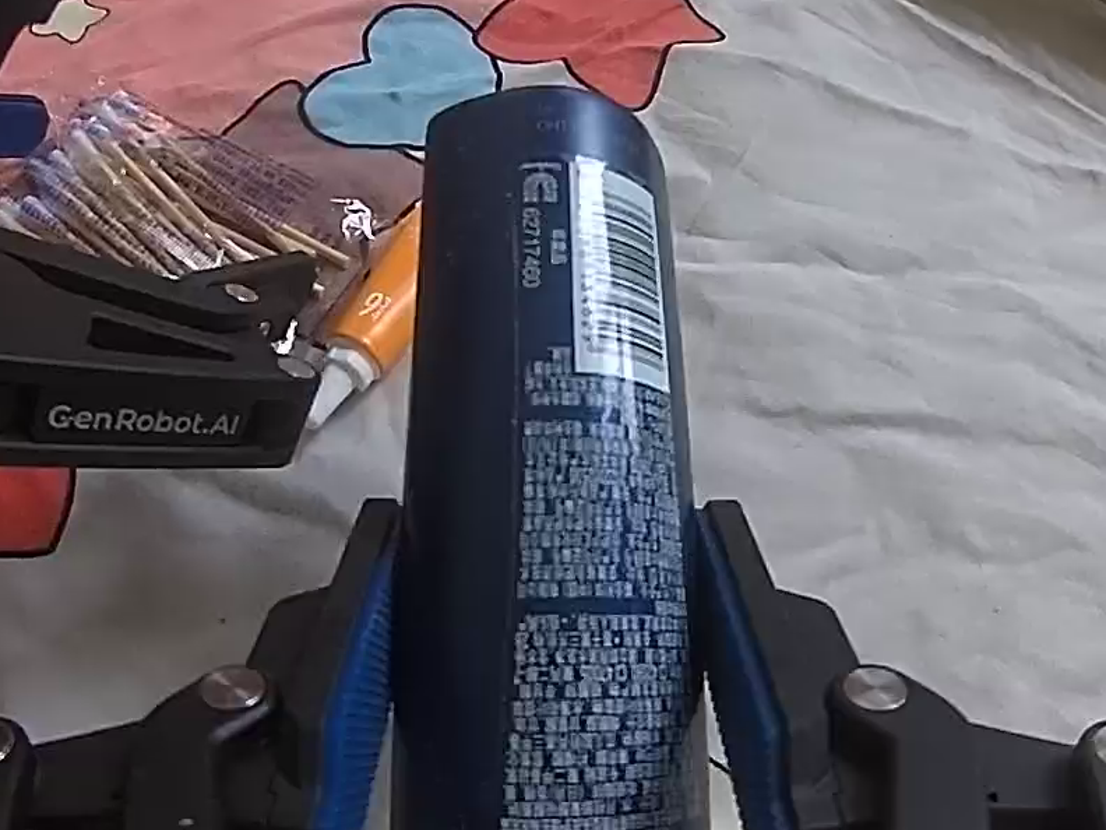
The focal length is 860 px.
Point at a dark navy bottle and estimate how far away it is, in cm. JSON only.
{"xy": [550, 801], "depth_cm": 8.2}
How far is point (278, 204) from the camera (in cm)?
22.2
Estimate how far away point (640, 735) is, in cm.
8.8
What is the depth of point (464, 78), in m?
0.250
